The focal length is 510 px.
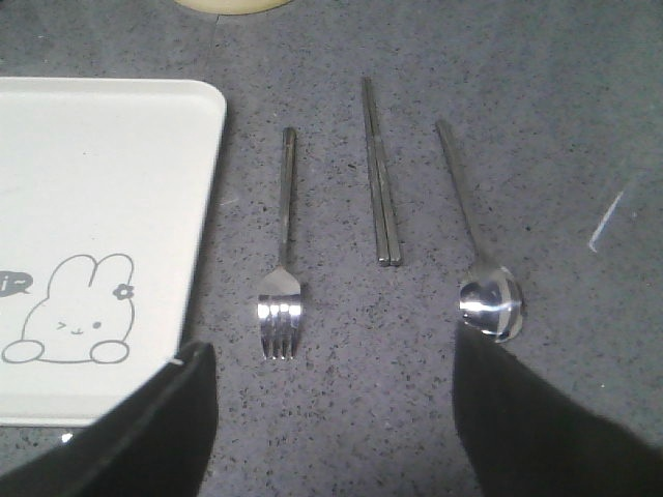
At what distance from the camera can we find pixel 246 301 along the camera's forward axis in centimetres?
29.7

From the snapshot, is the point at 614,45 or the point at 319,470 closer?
the point at 319,470

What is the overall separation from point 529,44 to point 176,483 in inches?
18.64

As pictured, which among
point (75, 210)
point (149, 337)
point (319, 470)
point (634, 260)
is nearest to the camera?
point (319, 470)

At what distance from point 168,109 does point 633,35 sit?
41.6 cm

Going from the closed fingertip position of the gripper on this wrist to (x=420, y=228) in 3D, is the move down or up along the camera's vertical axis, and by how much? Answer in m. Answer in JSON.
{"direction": "up", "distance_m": 0.037}

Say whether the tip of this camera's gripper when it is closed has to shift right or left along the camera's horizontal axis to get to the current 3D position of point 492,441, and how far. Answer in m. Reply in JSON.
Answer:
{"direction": "right", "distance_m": 0.027}

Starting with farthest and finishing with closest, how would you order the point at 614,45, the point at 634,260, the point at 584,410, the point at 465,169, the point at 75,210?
the point at 614,45
the point at 465,169
the point at 75,210
the point at 634,260
the point at 584,410

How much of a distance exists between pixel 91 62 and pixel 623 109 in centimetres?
43.7

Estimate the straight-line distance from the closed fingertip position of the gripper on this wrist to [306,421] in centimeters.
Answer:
15.2

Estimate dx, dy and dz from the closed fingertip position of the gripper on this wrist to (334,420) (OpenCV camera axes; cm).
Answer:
(0.0, 6.0, 13.9)

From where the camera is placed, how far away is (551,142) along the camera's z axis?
38.0 cm

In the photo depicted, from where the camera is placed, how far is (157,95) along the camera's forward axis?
405 mm

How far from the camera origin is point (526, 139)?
0.38 m

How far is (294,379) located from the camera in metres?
0.27

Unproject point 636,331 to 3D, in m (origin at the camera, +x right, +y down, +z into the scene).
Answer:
(0.171, 0.053, 0.285)

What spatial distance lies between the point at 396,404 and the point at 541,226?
0.15m

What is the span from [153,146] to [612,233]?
0.32 metres

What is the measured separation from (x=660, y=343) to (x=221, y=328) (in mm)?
242

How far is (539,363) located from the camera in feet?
0.90

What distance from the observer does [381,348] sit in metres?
0.28

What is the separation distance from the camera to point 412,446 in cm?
24.8

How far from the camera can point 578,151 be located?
1.226ft

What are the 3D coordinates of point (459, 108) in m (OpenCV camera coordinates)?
(0.104, -0.101, 0.404)

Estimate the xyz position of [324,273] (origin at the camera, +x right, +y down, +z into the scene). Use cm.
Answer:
(-0.2, 2.3, 30.9)
